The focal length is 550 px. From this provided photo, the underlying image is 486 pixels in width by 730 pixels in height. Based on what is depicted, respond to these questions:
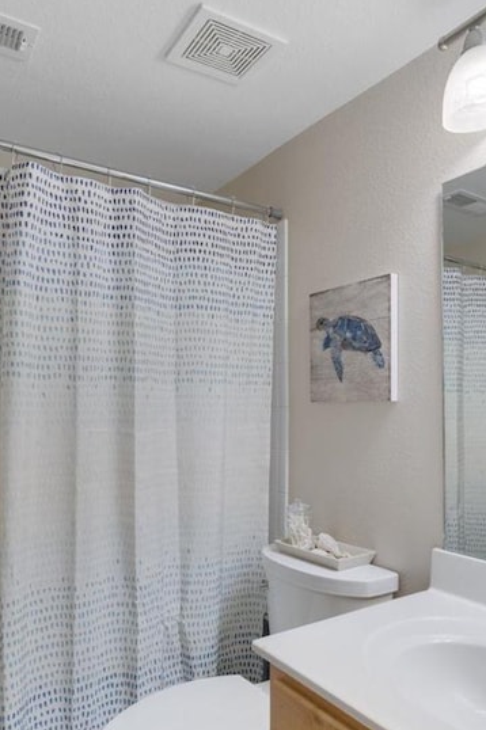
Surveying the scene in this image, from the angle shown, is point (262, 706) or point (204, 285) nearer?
point (262, 706)

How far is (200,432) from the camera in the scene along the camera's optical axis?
1.86m

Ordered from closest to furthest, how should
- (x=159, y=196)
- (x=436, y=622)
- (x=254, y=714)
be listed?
(x=436, y=622), (x=254, y=714), (x=159, y=196)

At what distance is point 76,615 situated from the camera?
1.60 meters

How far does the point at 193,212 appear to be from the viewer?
6.27 feet

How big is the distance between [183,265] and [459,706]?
1.46 m

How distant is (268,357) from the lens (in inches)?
79.3

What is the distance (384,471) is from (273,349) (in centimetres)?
67

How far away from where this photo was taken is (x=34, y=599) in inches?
61.5

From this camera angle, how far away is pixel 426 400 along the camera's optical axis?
57.2 inches

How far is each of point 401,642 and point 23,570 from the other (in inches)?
41.2

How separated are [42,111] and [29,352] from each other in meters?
0.82

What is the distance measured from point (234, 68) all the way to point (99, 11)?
373mm

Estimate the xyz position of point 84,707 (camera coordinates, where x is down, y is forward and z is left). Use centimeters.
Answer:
(102, 161, 47)

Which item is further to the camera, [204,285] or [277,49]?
[204,285]

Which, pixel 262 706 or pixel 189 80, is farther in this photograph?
pixel 189 80

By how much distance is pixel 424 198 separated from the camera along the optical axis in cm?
149

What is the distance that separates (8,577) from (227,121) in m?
1.55

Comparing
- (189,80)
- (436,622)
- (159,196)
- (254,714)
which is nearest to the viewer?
(436,622)

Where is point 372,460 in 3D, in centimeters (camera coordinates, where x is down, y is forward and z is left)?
(29, 160, -39)

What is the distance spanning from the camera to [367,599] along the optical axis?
1417 mm

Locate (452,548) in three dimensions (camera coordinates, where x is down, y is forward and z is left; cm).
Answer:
(46, 132, -53)

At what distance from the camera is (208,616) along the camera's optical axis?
1.83 meters
